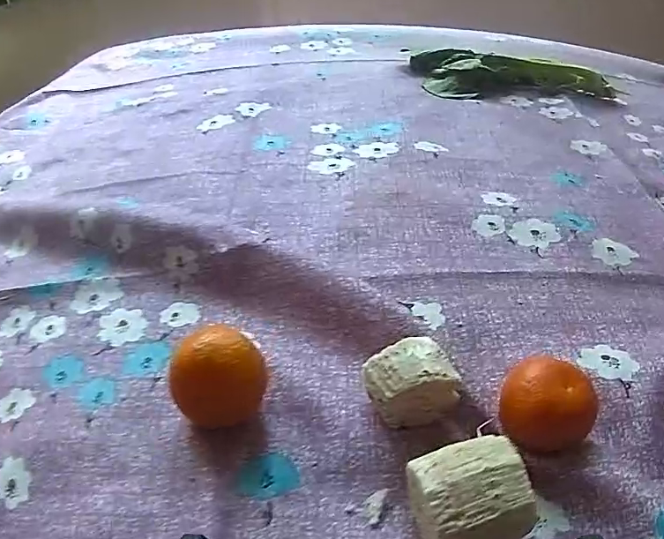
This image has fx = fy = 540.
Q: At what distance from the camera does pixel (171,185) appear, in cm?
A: That's 33.2 cm.
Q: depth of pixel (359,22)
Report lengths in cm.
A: I'd say 116.6 cm.
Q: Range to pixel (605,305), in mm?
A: Looks like 228 mm.
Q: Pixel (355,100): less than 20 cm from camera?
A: no
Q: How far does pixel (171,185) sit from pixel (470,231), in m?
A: Looks like 0.184 m.
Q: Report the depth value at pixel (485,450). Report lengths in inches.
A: Its depth is about 5.6 in.
